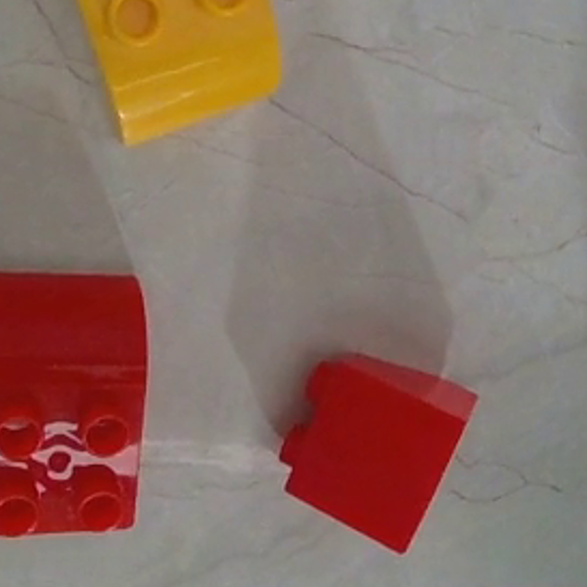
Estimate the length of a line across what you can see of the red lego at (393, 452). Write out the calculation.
Actual span ~ 2.9 cm
Opposite edges: (312, 414), (442, 475)
Span in pixels = sqrt((442 - 312)**2 + (475 - 414)**2) = 144 px
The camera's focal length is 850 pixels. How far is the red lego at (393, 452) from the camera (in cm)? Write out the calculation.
Depth = focal length * actual span / span in pixels = 850 * 2.9 / 144 = 17.1 cm
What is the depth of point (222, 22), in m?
0.145
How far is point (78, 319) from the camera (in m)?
0.159
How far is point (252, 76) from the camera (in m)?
0.154
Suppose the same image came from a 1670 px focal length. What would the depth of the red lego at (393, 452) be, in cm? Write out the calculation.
Depth = focal length * actual span / span in pixels = 1670 * 2.9 / 144 = 33.6 cm
